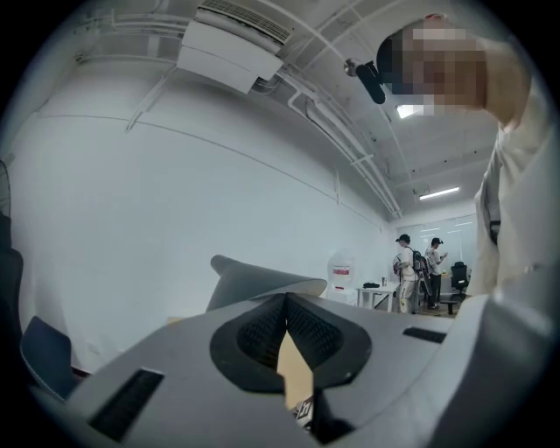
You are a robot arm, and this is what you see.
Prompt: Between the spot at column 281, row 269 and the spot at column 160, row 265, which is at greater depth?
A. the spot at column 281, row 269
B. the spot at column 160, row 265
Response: A

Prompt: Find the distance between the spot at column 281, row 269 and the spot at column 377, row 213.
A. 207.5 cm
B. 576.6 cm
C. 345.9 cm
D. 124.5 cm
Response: C

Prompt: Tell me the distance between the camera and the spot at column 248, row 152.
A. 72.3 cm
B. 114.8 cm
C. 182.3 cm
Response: B

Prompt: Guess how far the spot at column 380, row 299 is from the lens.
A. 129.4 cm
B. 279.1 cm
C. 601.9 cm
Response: B

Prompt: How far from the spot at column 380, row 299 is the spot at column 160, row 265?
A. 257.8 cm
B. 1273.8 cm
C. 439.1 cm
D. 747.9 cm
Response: C

